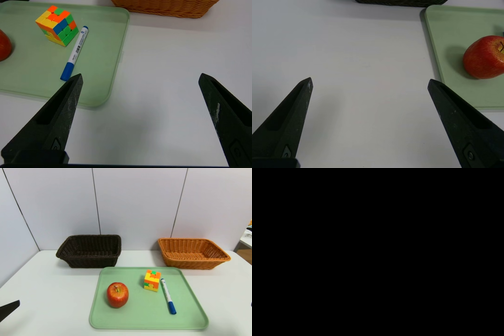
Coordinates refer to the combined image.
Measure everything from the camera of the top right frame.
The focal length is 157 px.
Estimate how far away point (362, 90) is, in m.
0.288
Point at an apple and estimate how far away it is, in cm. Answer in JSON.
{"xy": [488, 56], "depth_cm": 26.7}
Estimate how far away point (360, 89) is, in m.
0.288
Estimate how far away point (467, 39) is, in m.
0.358
